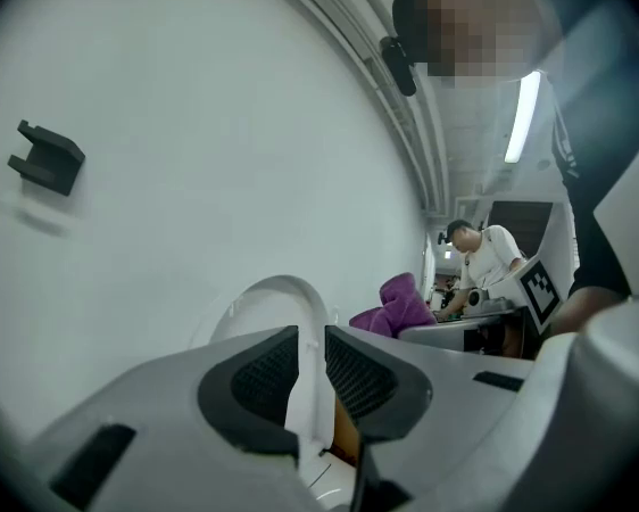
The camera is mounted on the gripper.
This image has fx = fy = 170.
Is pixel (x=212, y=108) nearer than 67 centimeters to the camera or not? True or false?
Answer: true
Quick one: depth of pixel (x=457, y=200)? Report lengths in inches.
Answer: That's 93.7 inches.
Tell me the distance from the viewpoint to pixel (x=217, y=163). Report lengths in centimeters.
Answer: I'd say 39.3 centimeters.
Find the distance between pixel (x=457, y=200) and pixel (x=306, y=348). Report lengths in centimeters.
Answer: Around 328.1 centimeters.
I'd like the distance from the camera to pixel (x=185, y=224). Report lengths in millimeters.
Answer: Around 357 millimeters.
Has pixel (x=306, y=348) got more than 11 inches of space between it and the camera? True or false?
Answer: true
